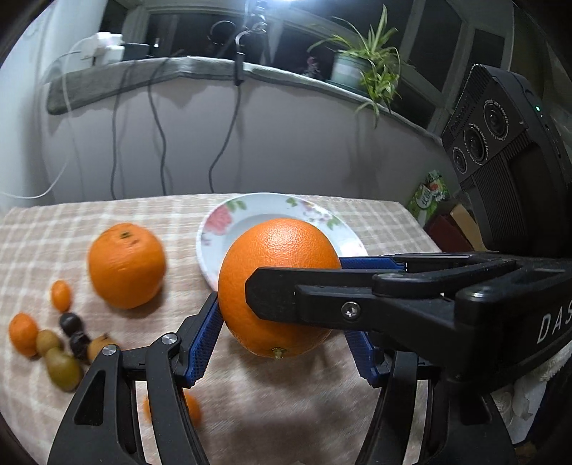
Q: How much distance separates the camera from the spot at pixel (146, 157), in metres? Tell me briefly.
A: It's about 0.377 m away.
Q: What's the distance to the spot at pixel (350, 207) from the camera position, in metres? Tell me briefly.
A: I'd say 0.378 m.
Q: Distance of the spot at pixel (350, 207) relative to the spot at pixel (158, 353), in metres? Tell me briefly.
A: It comes to 0.369 m.
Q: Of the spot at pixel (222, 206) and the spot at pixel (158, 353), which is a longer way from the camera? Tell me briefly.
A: The spot at pixel (222, 206), I'd say.
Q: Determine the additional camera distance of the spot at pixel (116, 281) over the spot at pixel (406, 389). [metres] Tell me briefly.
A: 0.075 m behind.
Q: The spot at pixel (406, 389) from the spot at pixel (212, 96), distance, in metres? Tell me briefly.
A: That's roughly 0.467 m.
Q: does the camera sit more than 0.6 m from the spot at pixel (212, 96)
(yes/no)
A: no
